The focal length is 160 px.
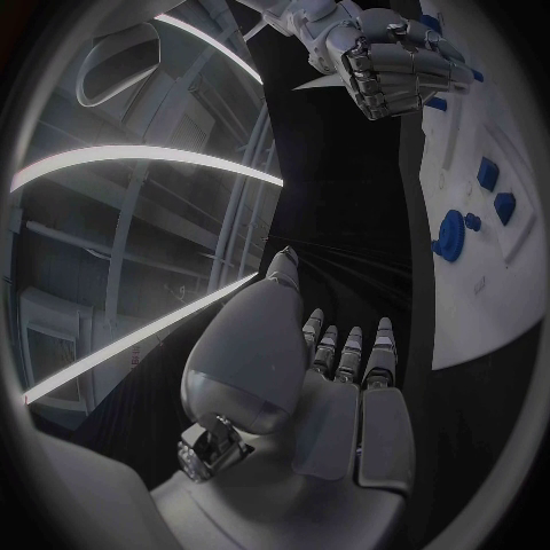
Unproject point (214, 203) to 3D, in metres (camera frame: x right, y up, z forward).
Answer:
(-0.979, 0.915, 2.244)

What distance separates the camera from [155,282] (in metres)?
1.81

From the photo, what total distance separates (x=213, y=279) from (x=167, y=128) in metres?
1.75

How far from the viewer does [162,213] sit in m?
1.60

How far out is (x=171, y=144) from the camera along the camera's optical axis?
1.41m

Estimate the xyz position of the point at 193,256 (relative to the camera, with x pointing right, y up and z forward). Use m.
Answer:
(-1.237, 0.231, 2.096)

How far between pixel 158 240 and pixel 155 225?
8.08 inches

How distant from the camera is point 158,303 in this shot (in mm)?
1895

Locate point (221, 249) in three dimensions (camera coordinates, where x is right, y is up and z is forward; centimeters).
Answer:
(-78.2, 30.1, 211.4)

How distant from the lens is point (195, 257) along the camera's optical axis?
2.12m

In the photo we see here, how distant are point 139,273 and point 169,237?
0.58 metres

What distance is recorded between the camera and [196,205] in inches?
79.68

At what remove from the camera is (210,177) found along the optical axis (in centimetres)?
209.0

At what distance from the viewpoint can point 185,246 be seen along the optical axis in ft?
6.53

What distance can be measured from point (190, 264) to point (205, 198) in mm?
823

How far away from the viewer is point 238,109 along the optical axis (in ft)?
6.68

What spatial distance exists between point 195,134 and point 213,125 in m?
0.37

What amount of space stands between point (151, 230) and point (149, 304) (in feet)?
2.79
